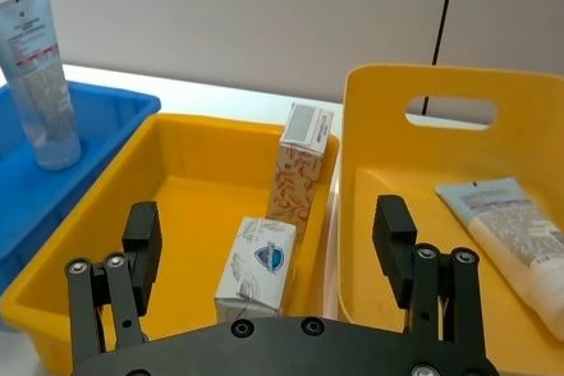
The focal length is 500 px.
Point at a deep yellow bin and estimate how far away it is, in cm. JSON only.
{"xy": [206, 166], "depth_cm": 47.9}
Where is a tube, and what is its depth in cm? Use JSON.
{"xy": [544, 267], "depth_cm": 35.4}
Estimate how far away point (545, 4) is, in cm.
48.9
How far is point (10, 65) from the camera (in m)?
0.41
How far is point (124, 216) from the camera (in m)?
0.42
